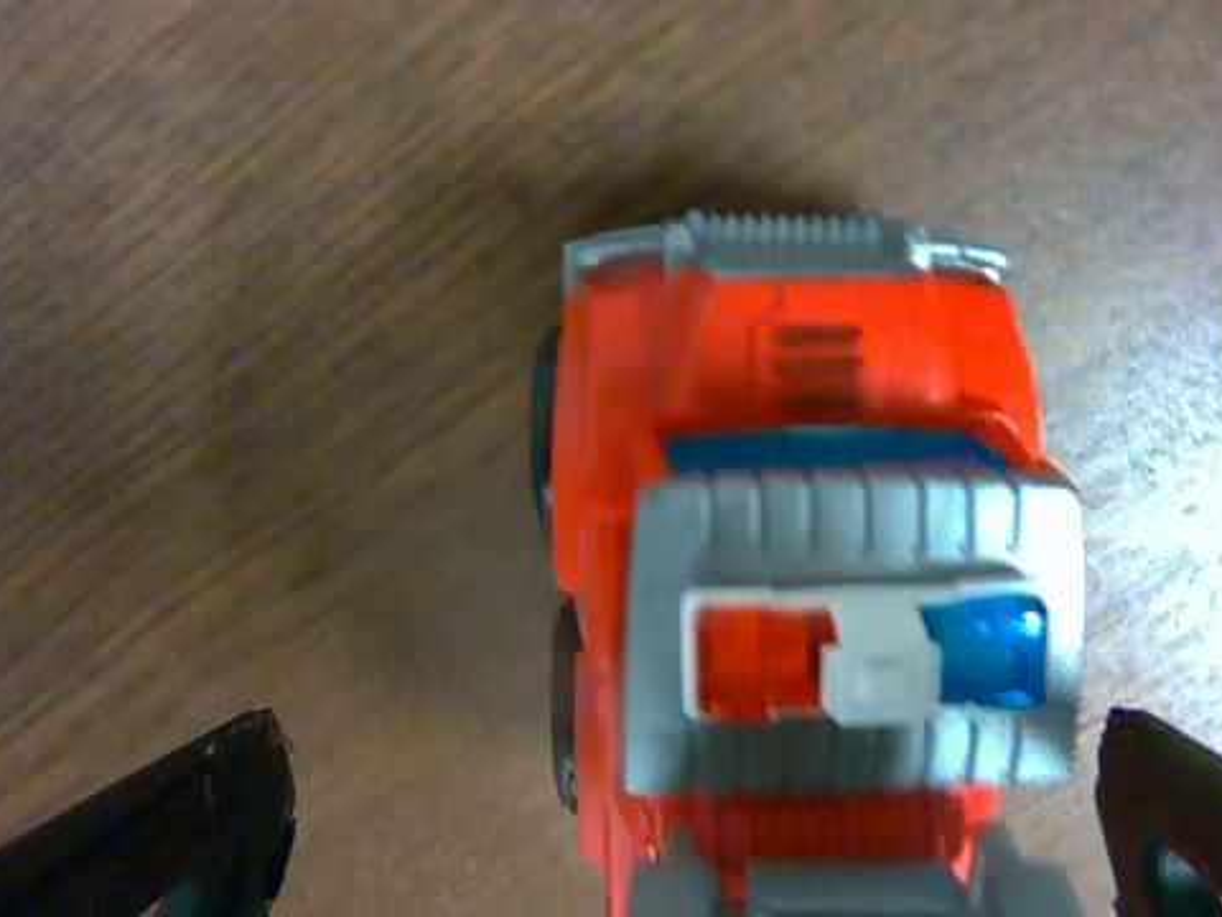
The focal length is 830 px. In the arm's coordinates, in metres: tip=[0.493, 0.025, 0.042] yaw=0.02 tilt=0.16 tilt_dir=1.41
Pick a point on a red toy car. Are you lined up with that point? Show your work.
Red toy car: pixel (813, 510)
Going straight down, the gripper lands at: (670, 758)
Error right in the image ≈ 0.012 m
Error up in the image ≈ 0.037 m
Image right, in the arm's axes = (cos(yaw), sin(yaw)) = (cos(0.02), sin(0.02)) = (1.000, 0.020)
Image up, in the arm's axes = (-sin(yaw), cos(yaw)) = (-0.020, 1.000)
Move = error right × image right + error up × image up = 0.012 × (1.000, 0.020) + 0.037 × (-0.020, 1.000) = (0.011, 0.037) m
Target = tip + move = (0.493, 0.025) + (0.011, 0.037) = (0.504, 0.062) m
Length of the move = √(0.011² + 0.037²) = 0.039 m
Lined up (within 0.02 m)? 0.039 ≥ 0.02, so no
